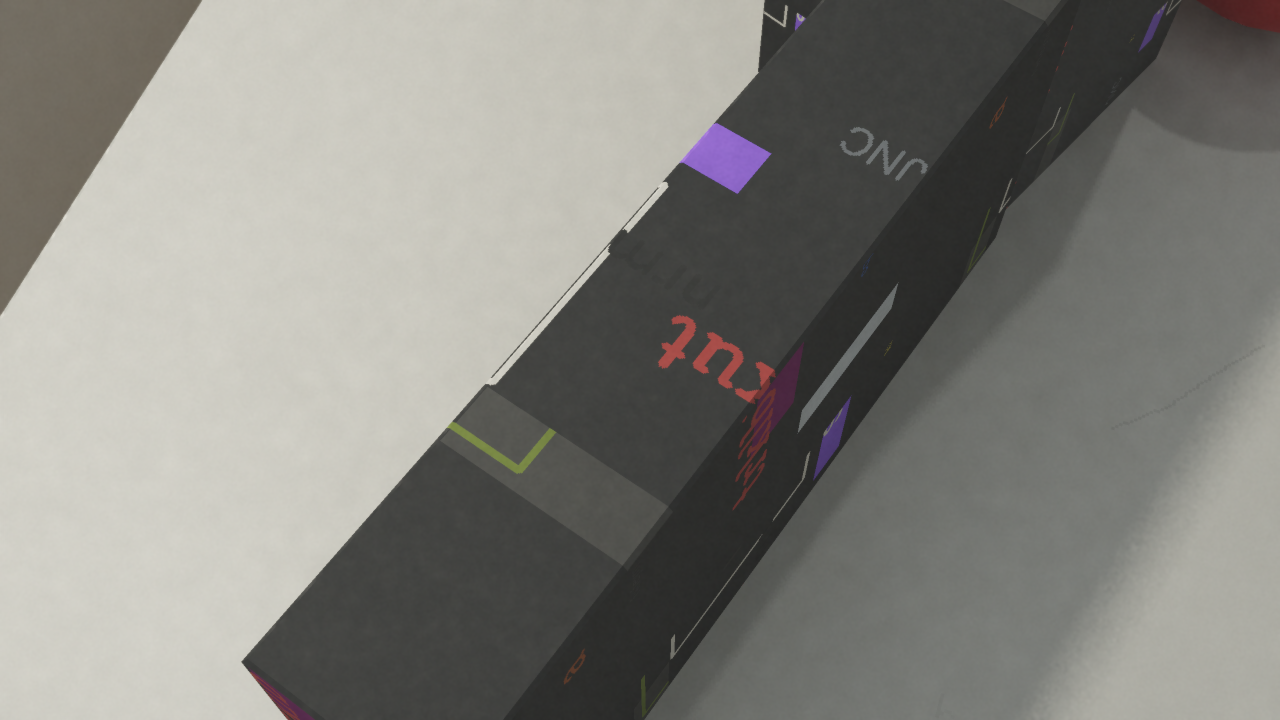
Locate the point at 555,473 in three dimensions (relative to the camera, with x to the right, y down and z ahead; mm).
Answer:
(-13, 17, 221)

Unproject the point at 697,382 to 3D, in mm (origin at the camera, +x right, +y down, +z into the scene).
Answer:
(9, 3, 228)

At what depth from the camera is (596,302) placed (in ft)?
0.772

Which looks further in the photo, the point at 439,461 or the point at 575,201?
the point at 575,201

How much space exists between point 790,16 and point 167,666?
0.659ft

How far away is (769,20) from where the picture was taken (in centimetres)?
35.5

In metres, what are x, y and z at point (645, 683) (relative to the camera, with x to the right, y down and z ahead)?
(0.001, 0.060, 0.273)

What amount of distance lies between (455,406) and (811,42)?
0.390ft

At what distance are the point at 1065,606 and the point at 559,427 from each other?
13.4 centimetres

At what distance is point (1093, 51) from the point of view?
12.66 inches

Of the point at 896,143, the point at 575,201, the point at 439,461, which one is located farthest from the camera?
the point at 575,201

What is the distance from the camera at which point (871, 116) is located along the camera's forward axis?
0.253 metres

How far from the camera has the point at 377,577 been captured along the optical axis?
0.213 m

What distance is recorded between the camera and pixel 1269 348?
0.334 metres

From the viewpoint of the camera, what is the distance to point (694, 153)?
0.250 m

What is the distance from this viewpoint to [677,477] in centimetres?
22.0

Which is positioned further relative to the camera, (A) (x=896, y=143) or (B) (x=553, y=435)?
(A) (x=896, y=143)

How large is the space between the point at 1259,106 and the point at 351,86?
22.8 cm

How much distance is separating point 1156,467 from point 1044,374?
3.1 centimetres

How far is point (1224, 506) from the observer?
0.315 meters

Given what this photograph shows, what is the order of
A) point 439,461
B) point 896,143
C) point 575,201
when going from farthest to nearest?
point 575,201 → point 896,143 → point 439,461

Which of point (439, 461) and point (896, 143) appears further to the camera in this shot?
point (896, 143)
